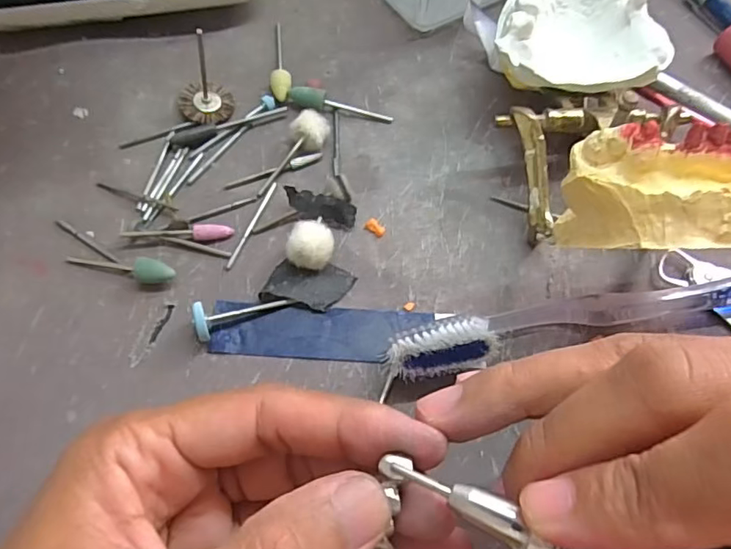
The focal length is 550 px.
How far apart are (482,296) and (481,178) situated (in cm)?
5.8

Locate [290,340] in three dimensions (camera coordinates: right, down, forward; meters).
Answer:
(-0.028, 0.025, 0.207)

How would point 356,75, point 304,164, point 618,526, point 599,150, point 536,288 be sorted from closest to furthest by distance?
point 618,526 < point 599,150 < point 536,288 < point 304,164 < point 356,75

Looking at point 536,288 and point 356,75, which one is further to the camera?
point 356,75

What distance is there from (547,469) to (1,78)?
0.296m

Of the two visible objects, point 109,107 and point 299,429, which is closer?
point 299,429

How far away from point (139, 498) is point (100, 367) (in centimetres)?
8.9

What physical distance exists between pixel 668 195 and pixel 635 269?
0.079 m

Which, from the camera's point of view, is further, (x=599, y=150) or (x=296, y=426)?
(x=599, y=150)

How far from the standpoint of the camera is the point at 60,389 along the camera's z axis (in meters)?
0.198

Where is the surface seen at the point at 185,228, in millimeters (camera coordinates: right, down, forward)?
(-74, -19, 225)

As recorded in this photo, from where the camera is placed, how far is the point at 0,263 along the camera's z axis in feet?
0.725

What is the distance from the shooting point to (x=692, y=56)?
275 millimetres

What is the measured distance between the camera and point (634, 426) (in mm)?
103

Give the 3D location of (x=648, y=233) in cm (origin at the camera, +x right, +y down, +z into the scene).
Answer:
(7.8, -1.2, 15.2)

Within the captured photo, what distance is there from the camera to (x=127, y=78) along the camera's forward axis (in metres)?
0.259

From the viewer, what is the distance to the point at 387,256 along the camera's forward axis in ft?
0.732

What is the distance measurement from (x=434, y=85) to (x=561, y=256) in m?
0.106

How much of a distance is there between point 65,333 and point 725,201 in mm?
223

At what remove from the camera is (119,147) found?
0.248 metres

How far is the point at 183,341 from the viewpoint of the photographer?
0.207 meters

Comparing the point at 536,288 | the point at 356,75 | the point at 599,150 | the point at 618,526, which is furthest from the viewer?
the point at 356,75

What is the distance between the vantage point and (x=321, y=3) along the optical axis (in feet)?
0.937
